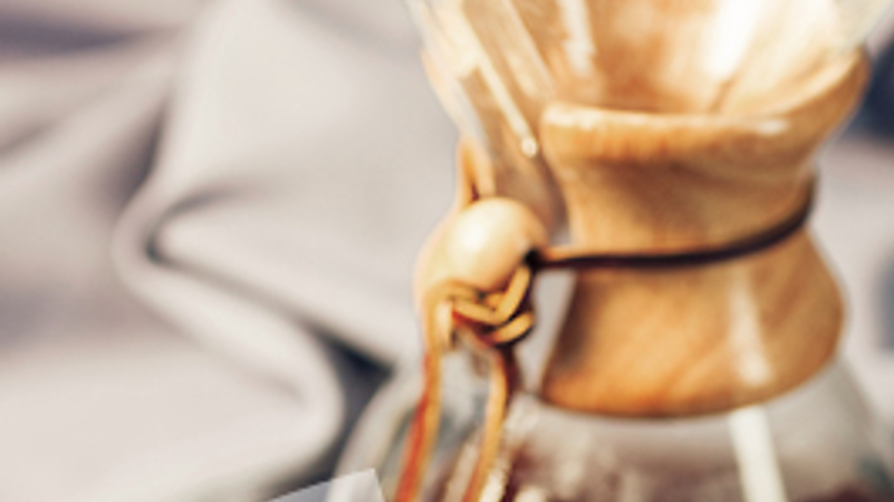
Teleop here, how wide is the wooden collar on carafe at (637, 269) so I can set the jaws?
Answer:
Approximately 7.5 centimeters.
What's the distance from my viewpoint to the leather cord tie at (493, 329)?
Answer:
Looks like 65.0 centimeters.
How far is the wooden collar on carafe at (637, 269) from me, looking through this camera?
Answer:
Roughly 64.3 centimeters from the viewpoint.
